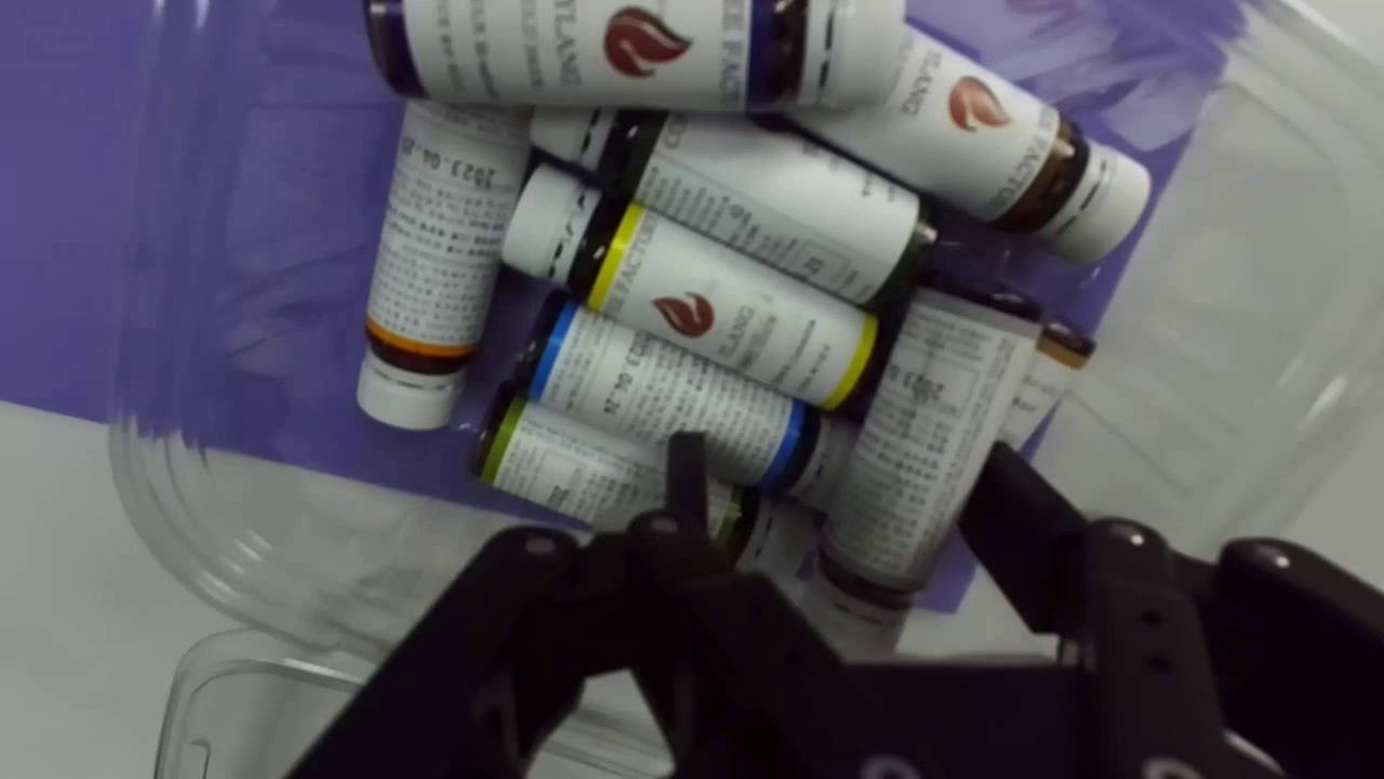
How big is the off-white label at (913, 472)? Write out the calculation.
True size: about 5.5 cm
Edges: (870, 579), (981, 307)
Size in the image = sqrt((981 - 870)^2 + (579 - 307)^2) = 294 px
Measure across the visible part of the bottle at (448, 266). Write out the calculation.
True size: about 2.3 cm
Edges: (379, 253), (497, 276)
Size in the image = sqrt((497 - 379)^2 + (276 - 253)^2) = 120 px
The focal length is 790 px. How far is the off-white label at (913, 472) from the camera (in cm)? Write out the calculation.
Depth = focal length * true size / size in the image = 790 * 5.5 / 294 = 14.8 cm
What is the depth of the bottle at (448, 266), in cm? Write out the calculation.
Depth = focal length * true size / size in the image = 790 * 2.3 / 120 = 15.1 cm
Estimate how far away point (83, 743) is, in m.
0.248
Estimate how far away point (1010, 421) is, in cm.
15.7
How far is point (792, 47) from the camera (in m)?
0.117
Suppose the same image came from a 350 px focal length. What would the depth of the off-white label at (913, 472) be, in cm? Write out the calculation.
Depth = focal length * true size / size in the image = 350 * 5.5 / 294 = 6.5 cm
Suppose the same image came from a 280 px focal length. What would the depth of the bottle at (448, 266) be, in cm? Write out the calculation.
Depth = focal length * true size / size in the image = 280 * 2.3 / 120 = 5.4 cm
